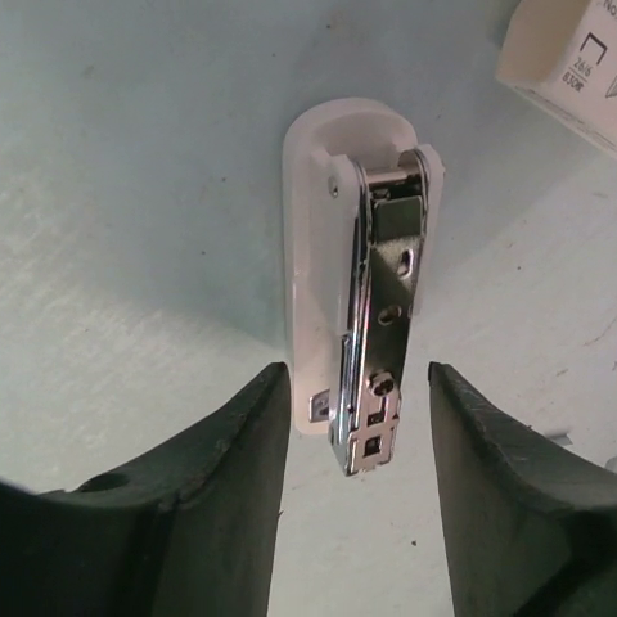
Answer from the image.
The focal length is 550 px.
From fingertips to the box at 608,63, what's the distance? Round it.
0.09 m
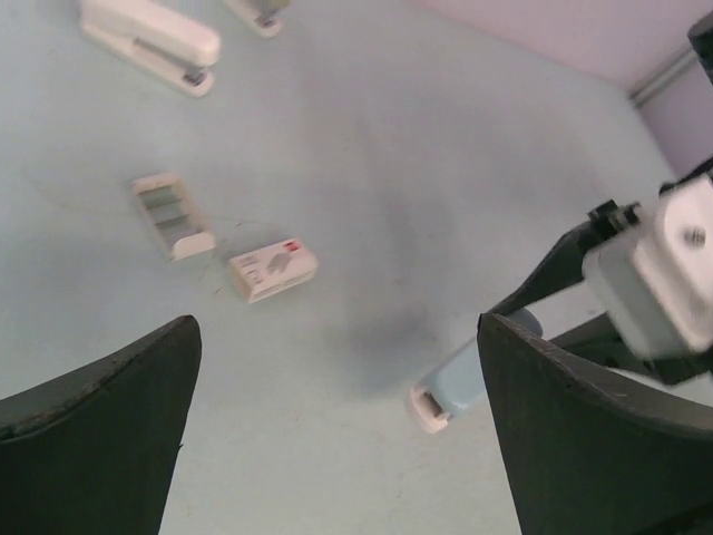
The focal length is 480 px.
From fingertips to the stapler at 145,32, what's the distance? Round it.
0.32 m
